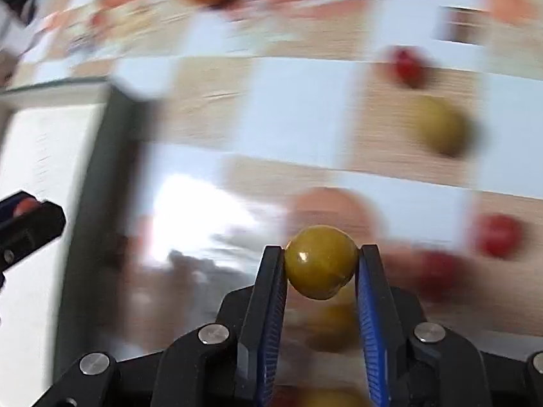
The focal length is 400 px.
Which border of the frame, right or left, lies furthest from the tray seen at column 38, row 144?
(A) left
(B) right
(B) right
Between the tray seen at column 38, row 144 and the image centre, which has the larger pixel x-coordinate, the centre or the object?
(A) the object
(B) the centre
(B) the centre
